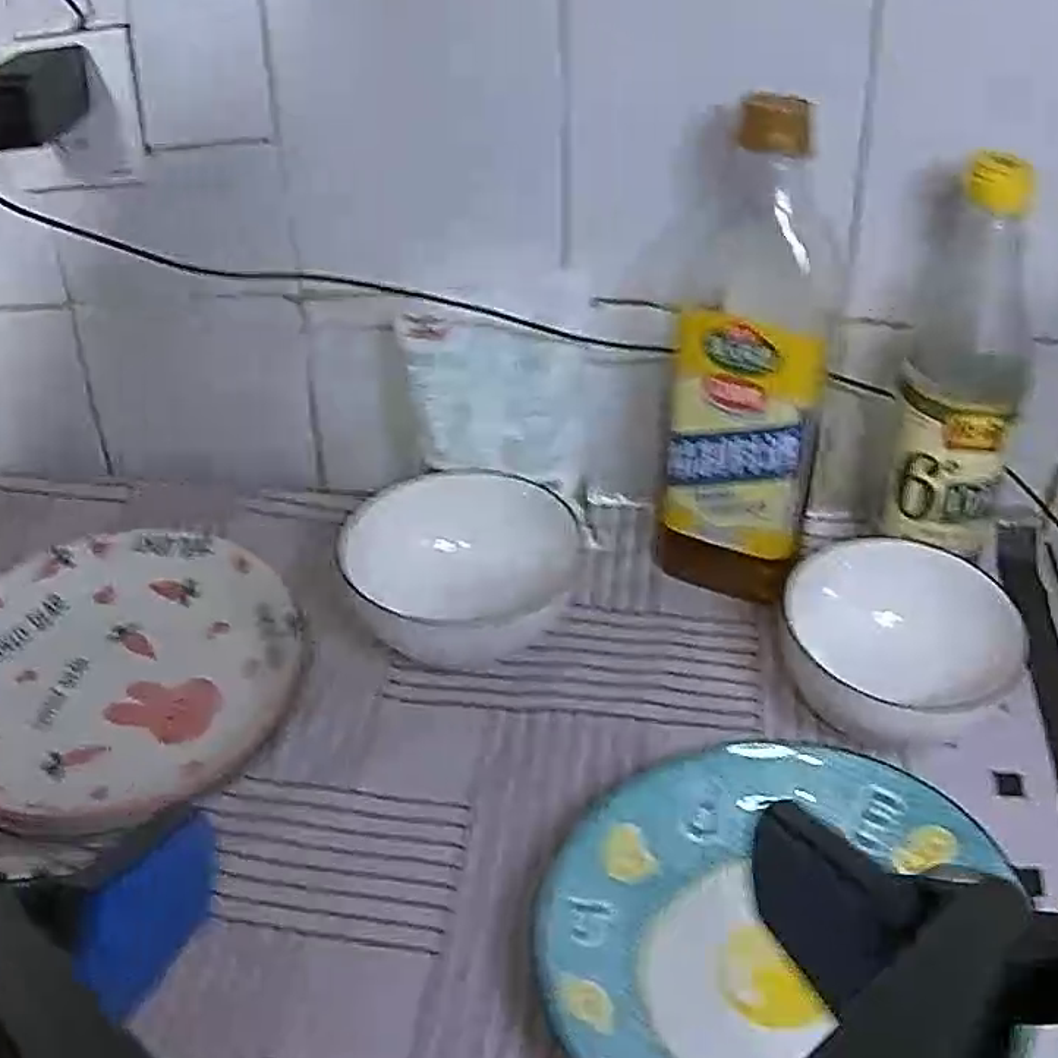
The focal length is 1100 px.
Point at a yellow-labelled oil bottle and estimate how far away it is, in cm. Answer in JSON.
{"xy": [758, 317], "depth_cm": 48.0}
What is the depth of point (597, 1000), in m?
0.384
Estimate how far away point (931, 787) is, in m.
0.429
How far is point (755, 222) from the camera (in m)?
0.469
